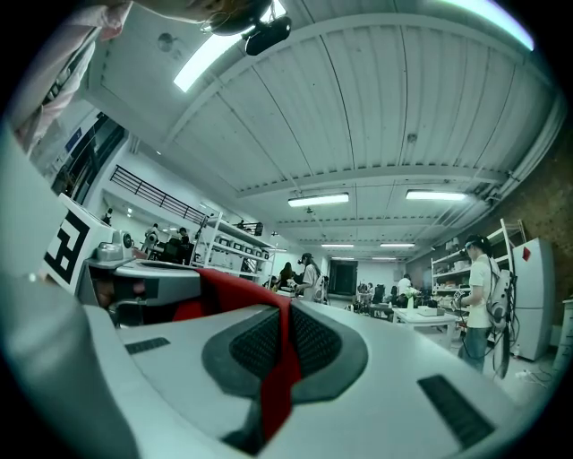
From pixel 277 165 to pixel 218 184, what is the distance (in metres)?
1.66

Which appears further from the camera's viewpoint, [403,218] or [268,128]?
[403,218]

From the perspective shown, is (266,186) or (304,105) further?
(266,186)

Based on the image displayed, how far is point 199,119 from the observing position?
4.984ft

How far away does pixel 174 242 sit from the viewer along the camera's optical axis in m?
2.82

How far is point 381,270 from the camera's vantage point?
505.7 cm

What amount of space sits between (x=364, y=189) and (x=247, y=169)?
8.054ft

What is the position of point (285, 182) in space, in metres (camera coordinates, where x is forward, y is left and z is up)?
(2.701, 0.069, 0.950)

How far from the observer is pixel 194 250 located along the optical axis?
2.36m

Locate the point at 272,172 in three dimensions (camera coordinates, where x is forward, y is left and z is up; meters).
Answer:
(2.555, 0.316, 1.109)

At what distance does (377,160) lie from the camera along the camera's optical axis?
180.0cm

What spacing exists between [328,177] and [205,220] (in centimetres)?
257.9

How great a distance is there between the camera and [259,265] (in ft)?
12.74

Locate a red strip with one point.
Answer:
(277, 376)

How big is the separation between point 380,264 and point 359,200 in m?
3.98

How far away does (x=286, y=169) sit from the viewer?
7.937ft

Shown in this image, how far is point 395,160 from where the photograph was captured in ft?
5.51

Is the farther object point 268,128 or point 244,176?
point 244,176
